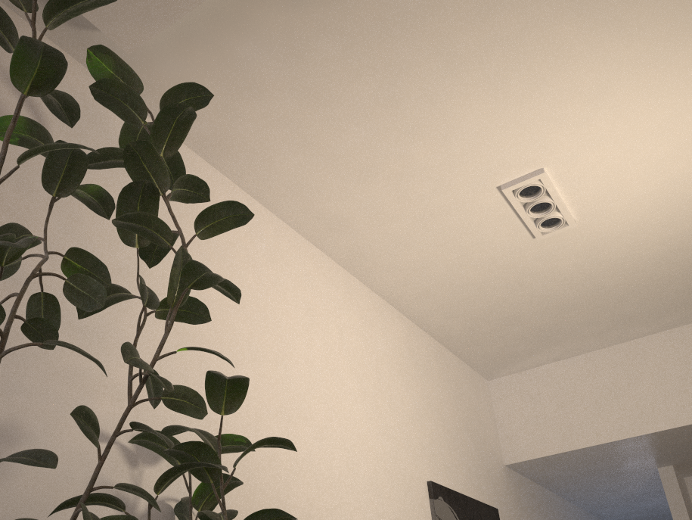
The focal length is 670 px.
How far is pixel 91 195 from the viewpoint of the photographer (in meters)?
2.18

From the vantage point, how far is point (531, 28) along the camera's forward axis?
3.02 m

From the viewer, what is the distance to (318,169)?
368 centimetres

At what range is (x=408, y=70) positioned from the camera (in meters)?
3.16

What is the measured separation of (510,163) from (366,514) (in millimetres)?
2107

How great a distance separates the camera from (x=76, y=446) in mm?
2236

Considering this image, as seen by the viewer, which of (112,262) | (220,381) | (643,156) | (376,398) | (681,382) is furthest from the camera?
(681,382)

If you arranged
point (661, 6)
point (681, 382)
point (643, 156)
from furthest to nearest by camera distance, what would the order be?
1. point (681, 382)
2. point (643, 156)
3. point (661, 6)

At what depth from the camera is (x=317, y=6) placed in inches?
112

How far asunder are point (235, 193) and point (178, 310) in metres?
1.71

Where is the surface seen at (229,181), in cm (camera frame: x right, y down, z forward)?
(-64, -43, 369)

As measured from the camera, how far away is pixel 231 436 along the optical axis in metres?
2.50

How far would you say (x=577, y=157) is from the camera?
12.3 ft

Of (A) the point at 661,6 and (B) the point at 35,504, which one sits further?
(A) the point at 661,6

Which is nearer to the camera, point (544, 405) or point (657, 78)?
point (657, 78)

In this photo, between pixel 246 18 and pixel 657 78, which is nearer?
pixel 246 18

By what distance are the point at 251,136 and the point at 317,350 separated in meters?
1.26

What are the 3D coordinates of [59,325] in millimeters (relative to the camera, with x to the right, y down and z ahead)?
(-767, 174, 1770)

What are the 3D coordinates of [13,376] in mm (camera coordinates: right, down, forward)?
(-1078, 377, 2134)

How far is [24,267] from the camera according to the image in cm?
233

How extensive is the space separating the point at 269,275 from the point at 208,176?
0.62 m

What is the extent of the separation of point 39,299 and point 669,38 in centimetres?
287

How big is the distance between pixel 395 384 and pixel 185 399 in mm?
2853
